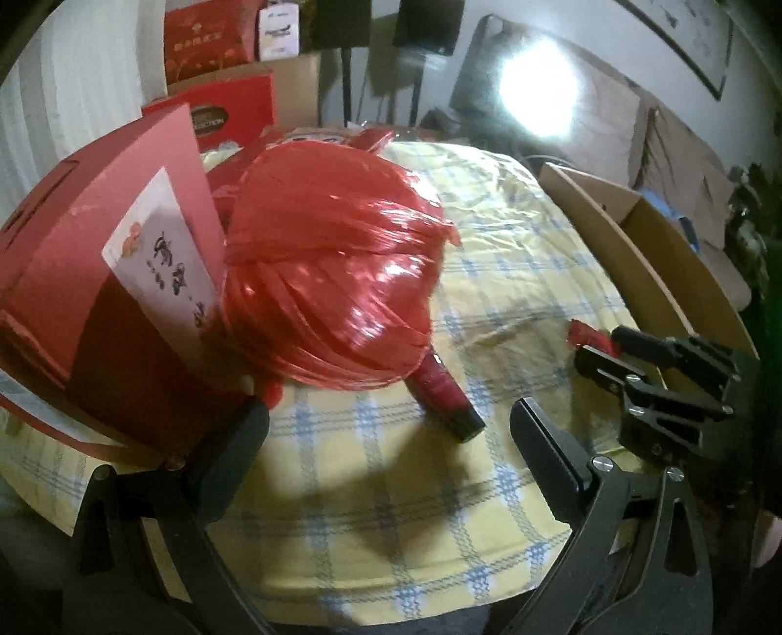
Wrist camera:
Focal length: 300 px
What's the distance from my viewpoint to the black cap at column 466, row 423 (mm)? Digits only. 125
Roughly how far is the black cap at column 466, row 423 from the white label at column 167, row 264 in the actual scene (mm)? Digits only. 136
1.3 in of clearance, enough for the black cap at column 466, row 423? yes
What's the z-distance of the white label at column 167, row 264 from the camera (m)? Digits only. 0.083
